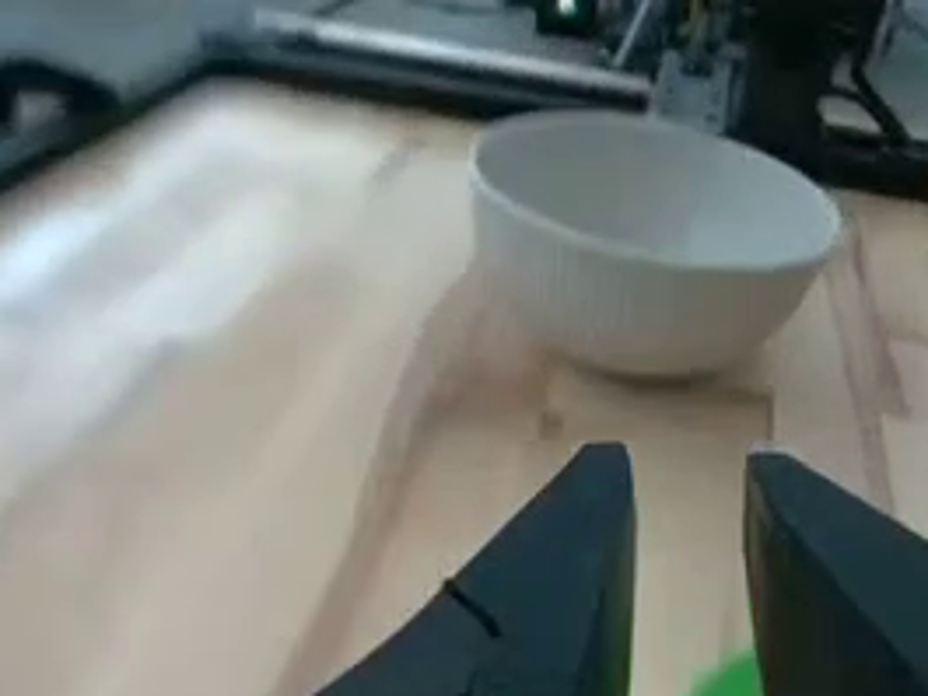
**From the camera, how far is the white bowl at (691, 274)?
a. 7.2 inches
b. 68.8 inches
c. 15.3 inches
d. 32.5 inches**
c

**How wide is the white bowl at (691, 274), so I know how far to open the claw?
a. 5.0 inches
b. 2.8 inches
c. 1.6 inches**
a

